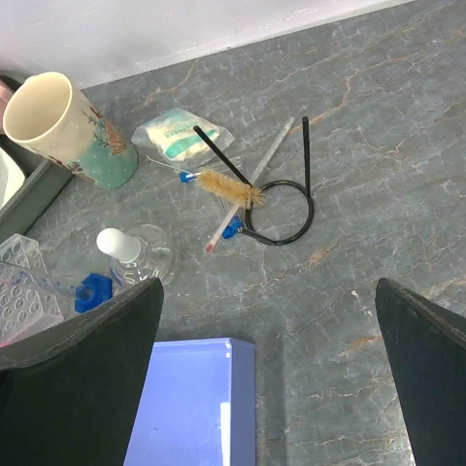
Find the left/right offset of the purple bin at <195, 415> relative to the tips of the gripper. 7.8 centimeters left
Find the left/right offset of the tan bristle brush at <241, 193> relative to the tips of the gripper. 3.2 centimeters left
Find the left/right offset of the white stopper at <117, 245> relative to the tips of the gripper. 15.1 centimeters left
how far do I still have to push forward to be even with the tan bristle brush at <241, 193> 23.1 centimeters
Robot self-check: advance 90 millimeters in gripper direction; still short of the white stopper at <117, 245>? Yes
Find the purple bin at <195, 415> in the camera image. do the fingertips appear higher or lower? Higher
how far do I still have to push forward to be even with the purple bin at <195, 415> 3.1 centimeters
